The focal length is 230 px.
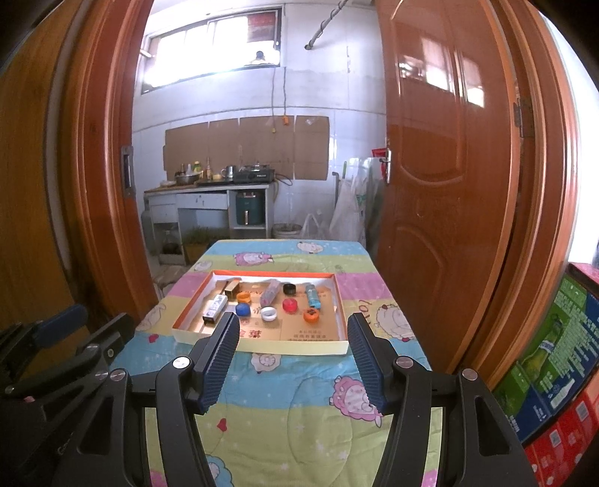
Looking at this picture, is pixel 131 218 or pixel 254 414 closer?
pixel 254 414

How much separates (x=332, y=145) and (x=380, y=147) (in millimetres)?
490

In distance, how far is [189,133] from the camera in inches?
79.87

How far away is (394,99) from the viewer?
33.84 inches

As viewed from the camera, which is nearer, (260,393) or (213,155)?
(260,393)

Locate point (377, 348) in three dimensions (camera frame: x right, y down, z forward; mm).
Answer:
(34, 38, 87)

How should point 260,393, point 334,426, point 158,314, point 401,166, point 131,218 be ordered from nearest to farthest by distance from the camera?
point 334,426, point 260,393, point 131,218, point 158,314, point 401,166

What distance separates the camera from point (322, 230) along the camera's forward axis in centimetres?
160.9

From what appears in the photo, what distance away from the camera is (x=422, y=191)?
755mm

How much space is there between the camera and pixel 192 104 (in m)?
1.907

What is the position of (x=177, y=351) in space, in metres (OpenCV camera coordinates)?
(-0.199, 0.161, 0.334)

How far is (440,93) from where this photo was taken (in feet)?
1.668

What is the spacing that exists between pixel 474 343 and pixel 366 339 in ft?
2.164

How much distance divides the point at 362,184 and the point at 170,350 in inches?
60.79

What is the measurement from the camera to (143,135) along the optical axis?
6.627 ft

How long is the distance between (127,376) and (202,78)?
9.137 ft

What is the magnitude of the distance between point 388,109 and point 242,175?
119.3cm

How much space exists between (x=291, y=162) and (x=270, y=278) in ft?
6.099

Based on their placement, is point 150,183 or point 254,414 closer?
point 254,414

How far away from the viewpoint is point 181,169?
2169 mm

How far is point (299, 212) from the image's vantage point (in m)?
2.285

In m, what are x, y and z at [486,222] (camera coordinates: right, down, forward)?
(0.483, -0.087, 0.432)

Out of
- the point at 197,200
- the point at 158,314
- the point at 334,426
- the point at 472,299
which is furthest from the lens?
the point at 197,200
